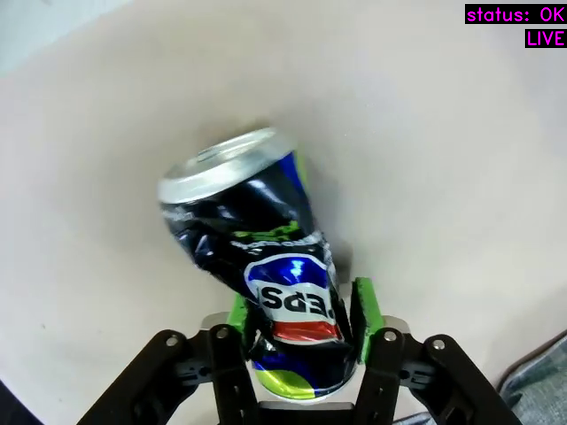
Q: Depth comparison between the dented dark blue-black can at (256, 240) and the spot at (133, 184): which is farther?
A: The spot at (133, 184).
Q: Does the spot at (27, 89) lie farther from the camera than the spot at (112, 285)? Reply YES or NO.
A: NO.
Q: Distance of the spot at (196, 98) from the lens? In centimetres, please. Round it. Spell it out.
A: Twelve centimetres.
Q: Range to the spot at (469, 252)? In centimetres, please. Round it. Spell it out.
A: Sixteen centimetres.
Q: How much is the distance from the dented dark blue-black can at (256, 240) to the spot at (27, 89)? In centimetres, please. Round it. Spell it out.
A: Thirteen centimetres.
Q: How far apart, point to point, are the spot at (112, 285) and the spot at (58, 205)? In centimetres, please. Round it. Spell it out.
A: Five centimetres.
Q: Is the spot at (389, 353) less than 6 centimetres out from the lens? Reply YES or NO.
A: NO.
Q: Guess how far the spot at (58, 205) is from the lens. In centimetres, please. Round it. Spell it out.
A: Twelve centimetres.
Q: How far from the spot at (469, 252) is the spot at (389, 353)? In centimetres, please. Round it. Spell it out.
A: Ten centimetres.
